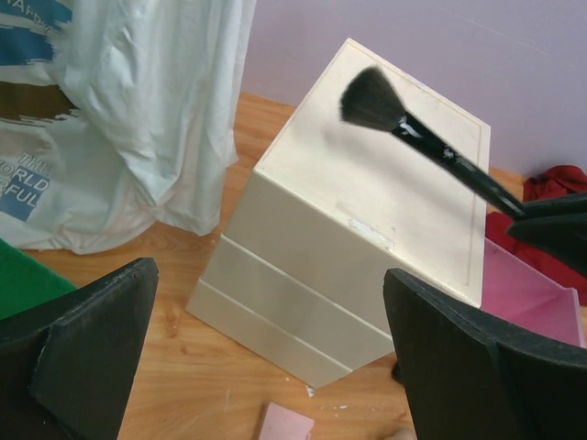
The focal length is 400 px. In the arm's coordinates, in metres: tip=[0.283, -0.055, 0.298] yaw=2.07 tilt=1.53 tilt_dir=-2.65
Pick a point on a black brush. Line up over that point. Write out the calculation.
Black brush: at (373, 109)
Spot straight below the gripper: (165, 421)
Error right in the picture ≈ 0.066 m
Error up in the picture ≈ 0.133 m
Picture right, in the arm's axes = (cos(yaw), sin(yaw)) = (cos(2.07), sin(2.07)) = (-0.479, 0.878)
Picture up, in the arm's axes = (-sin(yaw), cos(yaw)) = (-0.878, -0.479)
Move = error right × picture right + error up × picture up = 0.066 × (-0.479, 0.878) + 0.133 × (-0.878, -0.479) = (-0.148, -0.006) m
Target = tip + move = (0.283, -0.055) + (-0.148, -0.006) = (0.135, -0.061) m
Distance to move = √((-0.148)² + (-0.006)²) = 0.148 m
Lined up before the move (within 0.02 m)? 0.148 ≥ 0.02, so no
